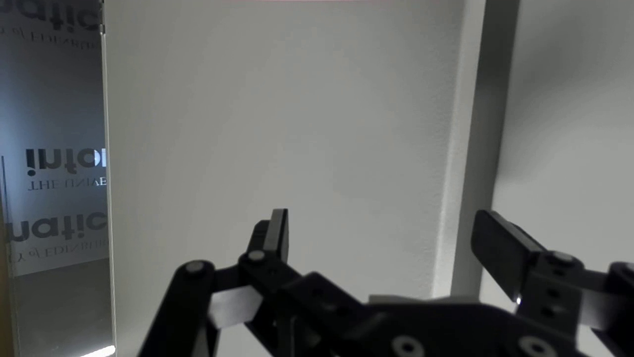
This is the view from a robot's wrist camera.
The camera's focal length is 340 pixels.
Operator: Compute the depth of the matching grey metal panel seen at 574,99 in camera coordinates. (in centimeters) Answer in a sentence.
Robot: It's about 14.3 cm away.
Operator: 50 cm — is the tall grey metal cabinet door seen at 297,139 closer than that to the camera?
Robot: yes
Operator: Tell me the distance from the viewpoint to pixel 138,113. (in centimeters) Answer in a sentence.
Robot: Its depth is about 50.1 cm.
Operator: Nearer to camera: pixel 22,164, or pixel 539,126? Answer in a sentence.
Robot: Pixel 539,126 sits closer.
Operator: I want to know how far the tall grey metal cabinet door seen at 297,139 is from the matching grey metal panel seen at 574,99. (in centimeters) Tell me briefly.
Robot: 17.0 cm or so.
